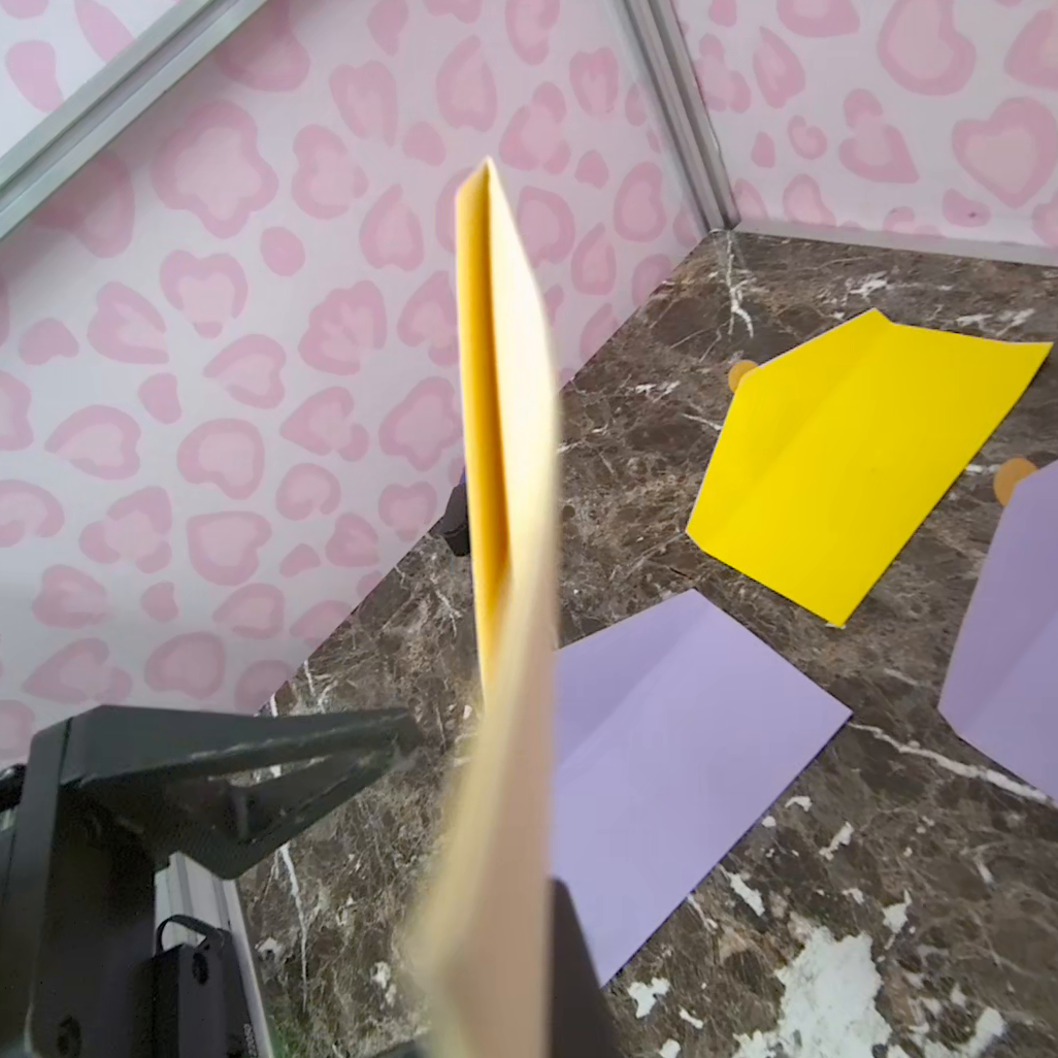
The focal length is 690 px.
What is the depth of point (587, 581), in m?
0.53
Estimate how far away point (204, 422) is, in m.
0.59
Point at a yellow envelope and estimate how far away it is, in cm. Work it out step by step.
Location: (863, 418)
Endpoints: (739, 570), (927, 329)
Size in the image = √((927 - 739)² + (570 - 329)²) = 306 px
Physical size ≈ 21.2 cm
Depth = focal length · physical size / size in the image = 690 · 21.2 / 306 = 47.8 cm
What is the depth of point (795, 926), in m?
0.09
